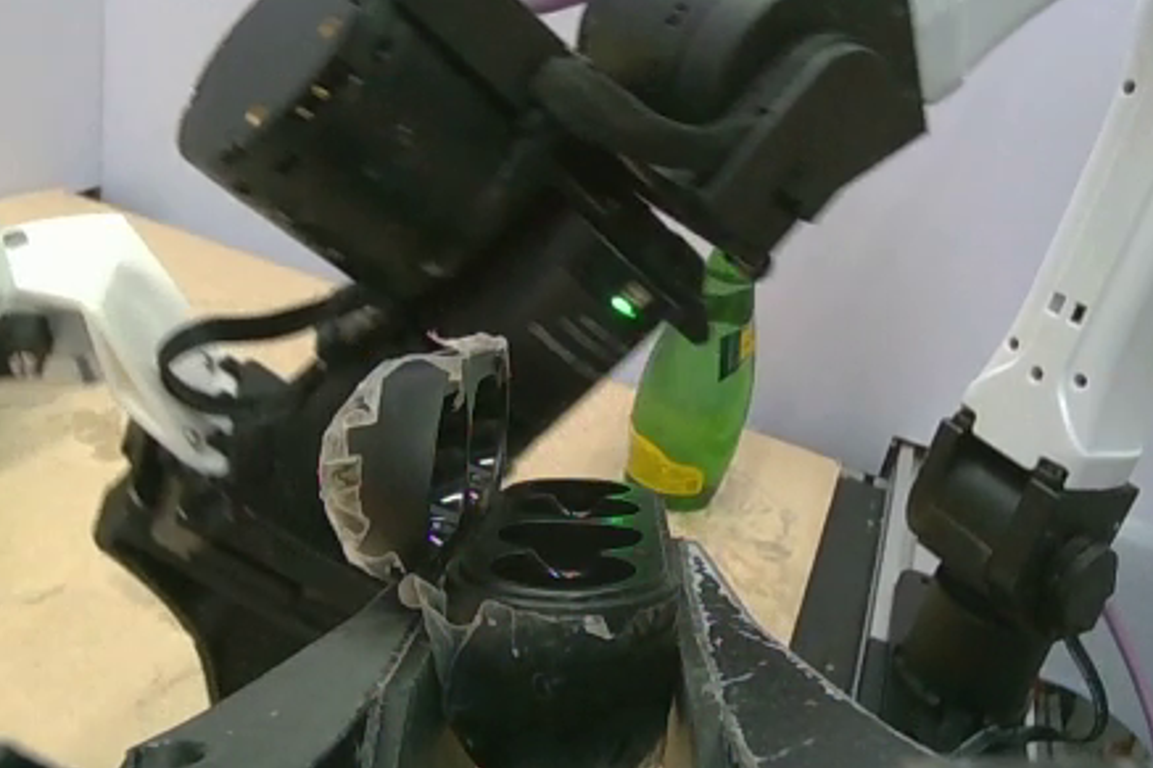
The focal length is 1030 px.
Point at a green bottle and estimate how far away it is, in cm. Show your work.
Position in the image: (697, 386)
Endpoints: (648, 365), (751, 399)
Size in the image = sqrt((751 - 648)^2 + (399 - 365)^2) = 108 px
Actual size ≈ 6.4 cm
Distance from the camera = focal length * actual size / size in the image = 1030 * 6.4 / 108 = 61.0 cm
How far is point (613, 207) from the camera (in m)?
0.24
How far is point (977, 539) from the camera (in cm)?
44.4
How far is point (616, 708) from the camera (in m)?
0.10
